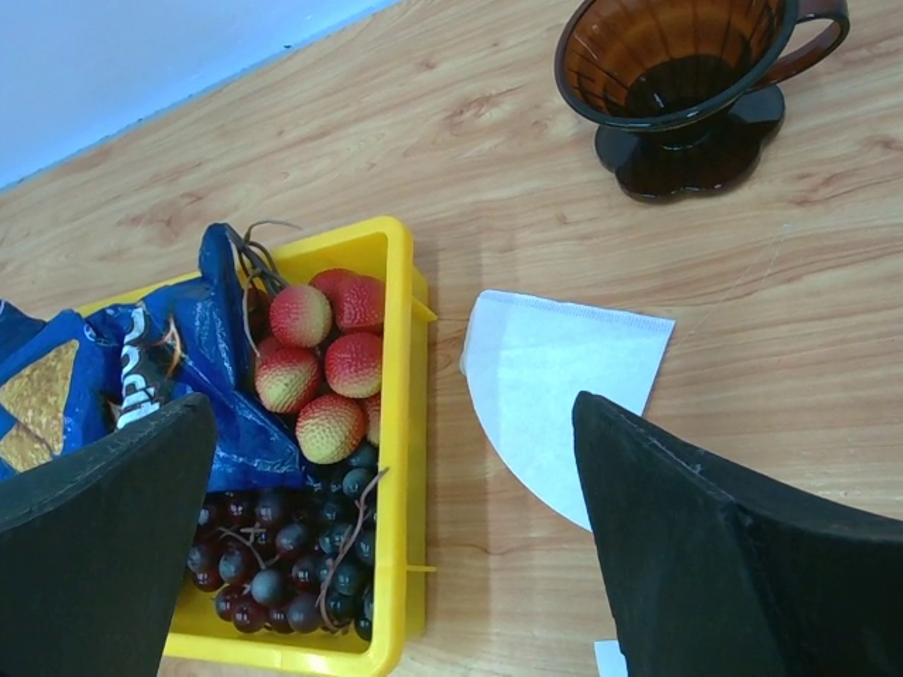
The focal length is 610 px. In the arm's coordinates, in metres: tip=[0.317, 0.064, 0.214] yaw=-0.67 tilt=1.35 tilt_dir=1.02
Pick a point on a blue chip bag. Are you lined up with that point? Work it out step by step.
Blue chip bag: at (45, 388)
Where the gripper would land if it went straight down: (579, 518)
Offset right in the picture ≈ -0.293 m
Offset up in the picture ≈ 0.086 m
Picture right, in the arm's axes = (cos(yaw), sin(yaw)) = (cos(-0.67), sin(-0.67)) = (0.784, -0.621)
Picture up, in the arm's axes = (-sin(yaw), cos(yaw)) = (0.621, 0.784)
Move = offset right · picture right + offset up · picture up = -0.293 · (0.784, -0.621) + 0.086 · (0.621, 0.784) = (-0.176, 0.249) m
New position = tip + move = (0.317, 0.064) + (-0.176, 0.249) = (0.141, 0.313) m
Distance to move = √((-0.176)² + 0.249²) = 0.305 m
Lined up (within 0.02 m)? 0.305 ≥ 0.02, so no
